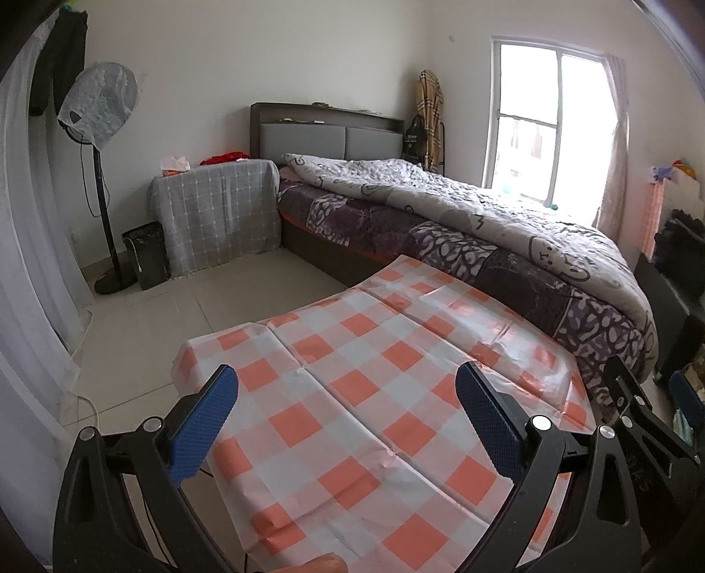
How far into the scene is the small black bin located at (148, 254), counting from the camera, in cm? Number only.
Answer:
102.9
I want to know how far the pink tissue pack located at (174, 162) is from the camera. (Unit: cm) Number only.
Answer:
101.3
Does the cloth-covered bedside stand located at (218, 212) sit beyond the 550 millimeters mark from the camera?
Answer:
Yes
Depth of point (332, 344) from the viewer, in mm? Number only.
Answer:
487
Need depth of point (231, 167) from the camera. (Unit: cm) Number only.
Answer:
118.2
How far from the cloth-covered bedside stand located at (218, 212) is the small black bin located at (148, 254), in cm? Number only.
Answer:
42.0
